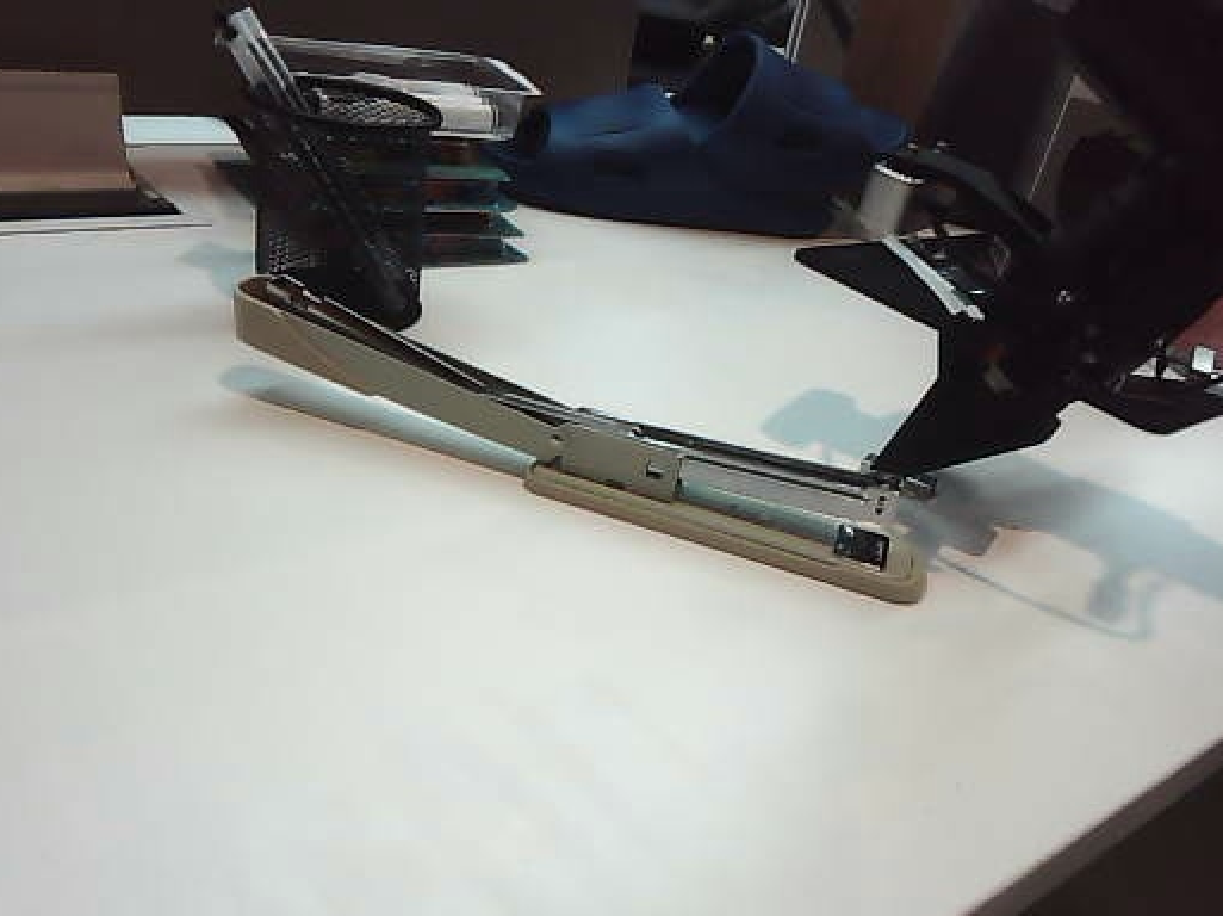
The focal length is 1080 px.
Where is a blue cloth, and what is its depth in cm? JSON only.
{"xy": [714, 144], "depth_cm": 74.7}
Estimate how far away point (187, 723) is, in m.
0.299
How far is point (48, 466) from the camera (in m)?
0.391
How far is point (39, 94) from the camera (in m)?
0.614
